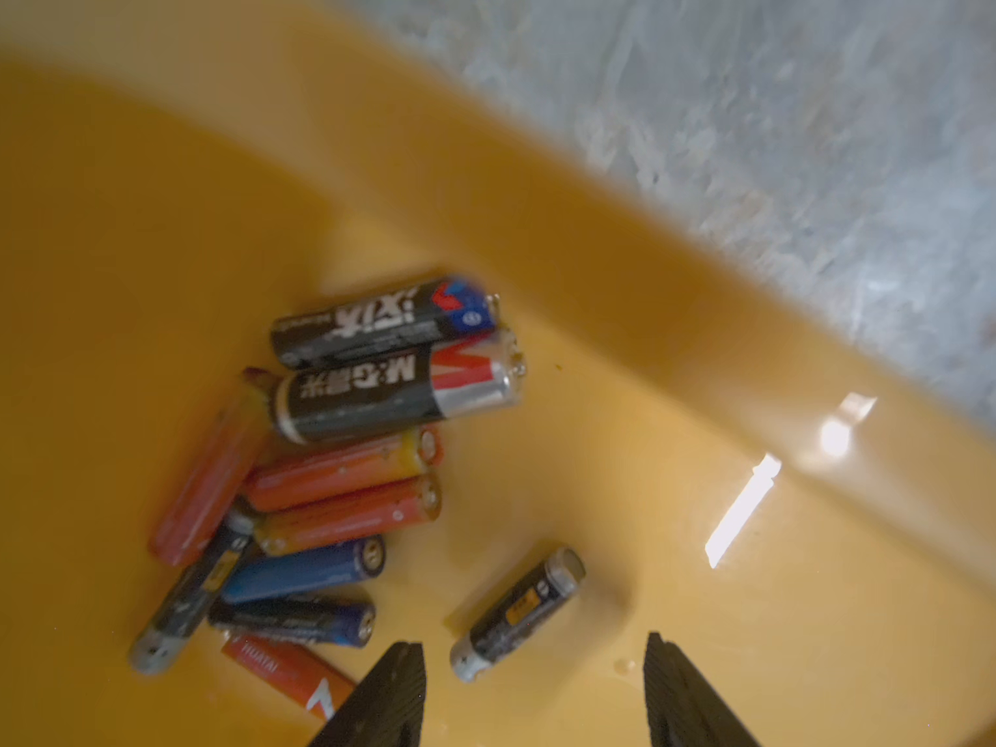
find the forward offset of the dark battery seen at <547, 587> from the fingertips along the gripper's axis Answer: Around 0.9 cm
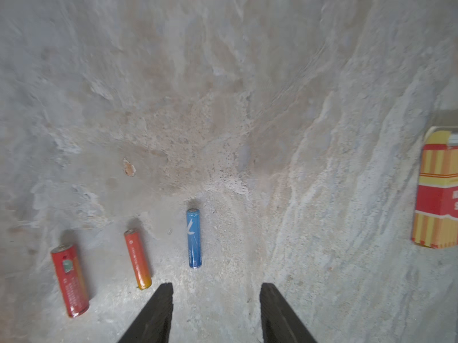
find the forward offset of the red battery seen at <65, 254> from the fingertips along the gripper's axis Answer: Around 3.5 cm
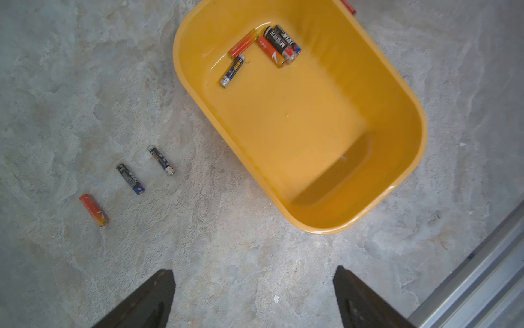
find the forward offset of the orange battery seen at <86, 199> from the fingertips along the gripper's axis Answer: Around 12.5 cm
